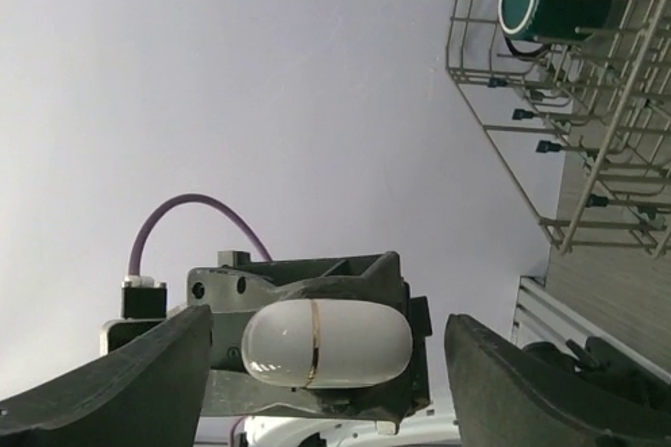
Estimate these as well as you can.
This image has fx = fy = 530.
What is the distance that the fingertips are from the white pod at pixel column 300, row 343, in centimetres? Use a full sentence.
Measured from the fingertips, the white pod at pixel column 300, row 343 is 2 centimetres away.
